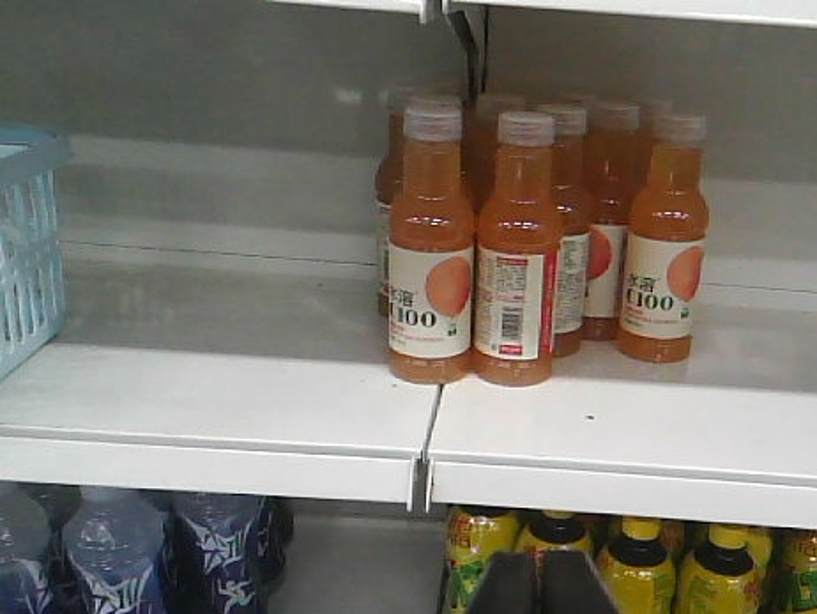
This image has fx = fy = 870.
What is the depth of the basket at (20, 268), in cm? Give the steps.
Real span ≈ 17.6 cm
Edges: (20, 128), (20, 363)
Span in the image = 363 − 128 = 235 px
Distance from the camera = focal length × real span / span in the image = 870 × 17.6 / 235 = 65.2 cm
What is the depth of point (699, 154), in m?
0.687
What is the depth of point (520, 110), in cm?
64.4
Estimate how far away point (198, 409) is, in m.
0.606
